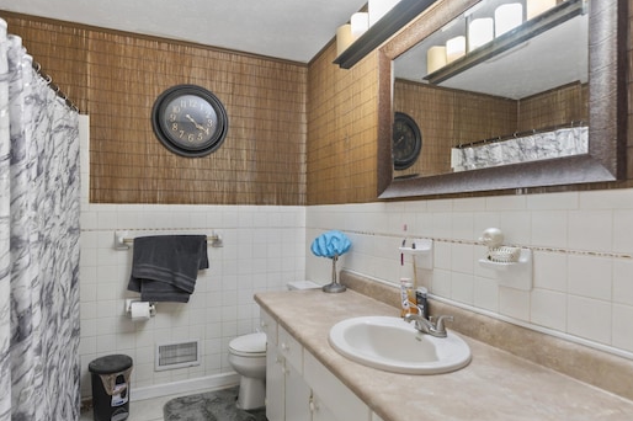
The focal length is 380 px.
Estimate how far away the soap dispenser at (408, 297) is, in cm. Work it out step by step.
Opposite edges: (407, 277), (410, 314)
Actual size ≈ 15.6 cm
Size in pixels = √((410 − 407)² + (314 − 277)²) = 37 px
Distance = focal length × actual size / size in pixels = 380 × 15.6 / 37 = 160.2 cm
